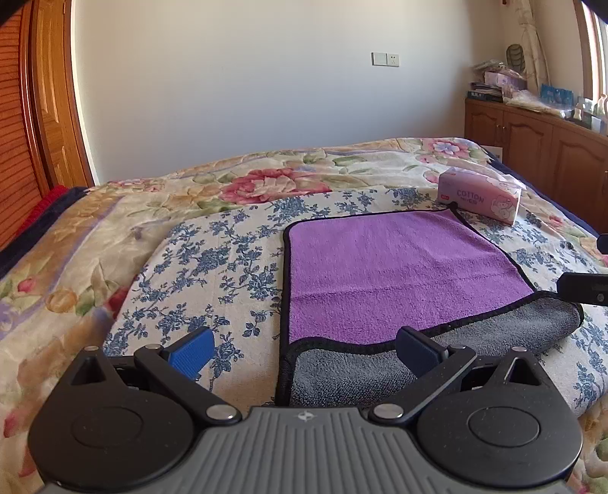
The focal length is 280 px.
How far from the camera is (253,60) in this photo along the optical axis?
1.244 meters

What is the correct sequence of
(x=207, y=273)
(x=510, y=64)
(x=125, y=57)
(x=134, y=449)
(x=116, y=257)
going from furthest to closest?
(x=510, y=64)
(x=125, y=57)
(x=116, y=257)
(x=207, y=273)
(x=134, y=449)

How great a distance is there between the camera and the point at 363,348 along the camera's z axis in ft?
0.689

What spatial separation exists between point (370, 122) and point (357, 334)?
1.609 meters

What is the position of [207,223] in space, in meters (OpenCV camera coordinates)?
(-0.174, -0.069, 0.474)

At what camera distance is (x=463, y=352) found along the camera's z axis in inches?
3.47

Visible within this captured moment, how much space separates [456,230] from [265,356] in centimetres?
31.5

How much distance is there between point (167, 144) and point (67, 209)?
1.076 m

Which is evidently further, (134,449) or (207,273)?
(207,273)

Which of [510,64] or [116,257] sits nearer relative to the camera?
[116,257]

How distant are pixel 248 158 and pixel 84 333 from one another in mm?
712

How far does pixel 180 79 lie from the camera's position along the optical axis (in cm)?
123.6

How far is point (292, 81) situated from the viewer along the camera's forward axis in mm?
1346

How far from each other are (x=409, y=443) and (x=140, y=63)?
1875mm

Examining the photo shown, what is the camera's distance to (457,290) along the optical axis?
0.265 metres

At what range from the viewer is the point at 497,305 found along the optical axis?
0.781 ft

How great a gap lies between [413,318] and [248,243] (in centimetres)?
24.9

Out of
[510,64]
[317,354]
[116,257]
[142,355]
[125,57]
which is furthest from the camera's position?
[510,64]

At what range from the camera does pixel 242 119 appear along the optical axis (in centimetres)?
143.6

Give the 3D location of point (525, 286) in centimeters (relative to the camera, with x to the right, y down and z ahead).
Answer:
(25.3, 2.7, 25.4)

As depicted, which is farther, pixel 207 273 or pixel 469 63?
pixel 469 63

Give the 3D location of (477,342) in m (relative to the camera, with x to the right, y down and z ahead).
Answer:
(0.140, 0.066, 0.196)

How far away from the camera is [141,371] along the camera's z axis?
79 mm
